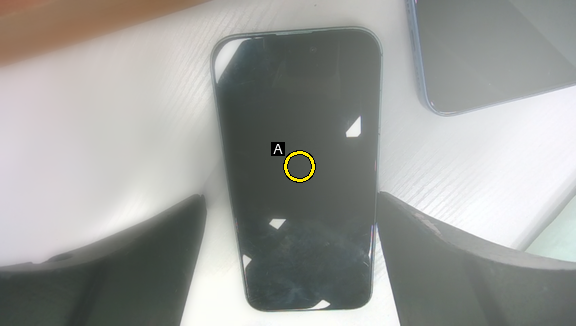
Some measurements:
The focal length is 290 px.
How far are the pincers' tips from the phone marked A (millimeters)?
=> 21
